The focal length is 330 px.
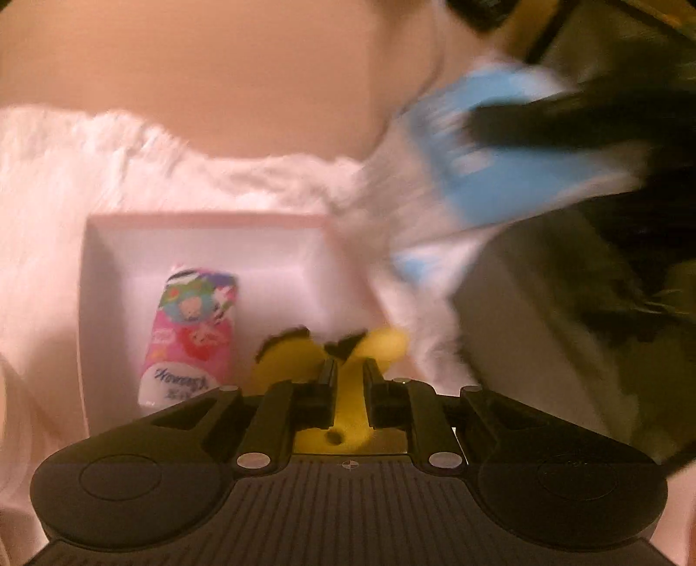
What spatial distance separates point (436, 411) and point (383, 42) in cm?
34.5

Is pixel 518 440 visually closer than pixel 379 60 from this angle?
Yes

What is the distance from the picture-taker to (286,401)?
0.289 feet

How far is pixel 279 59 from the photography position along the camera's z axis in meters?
0.242

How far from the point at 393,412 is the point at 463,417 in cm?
2.3

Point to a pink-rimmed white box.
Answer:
(205, 218)

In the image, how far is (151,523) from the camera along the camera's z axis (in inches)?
1.51

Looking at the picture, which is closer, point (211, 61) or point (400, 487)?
point (400, 487)

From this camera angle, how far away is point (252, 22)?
0.661 ft

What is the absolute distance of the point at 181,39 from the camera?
0.189 metres

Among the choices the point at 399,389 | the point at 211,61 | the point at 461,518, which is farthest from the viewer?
the point at 211,61

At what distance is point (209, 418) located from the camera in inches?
2.90

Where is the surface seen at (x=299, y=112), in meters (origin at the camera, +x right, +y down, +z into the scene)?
(-0.040, -0.189, 0.299)

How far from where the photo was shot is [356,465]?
6.0 cm

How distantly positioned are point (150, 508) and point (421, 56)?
0.413 metres

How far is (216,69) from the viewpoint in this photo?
227 millimetres

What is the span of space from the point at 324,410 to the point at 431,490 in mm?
48

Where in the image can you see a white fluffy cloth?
[57,183]

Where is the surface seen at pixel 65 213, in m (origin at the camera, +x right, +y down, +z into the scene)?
(-0.224, -0.066, 0.191)
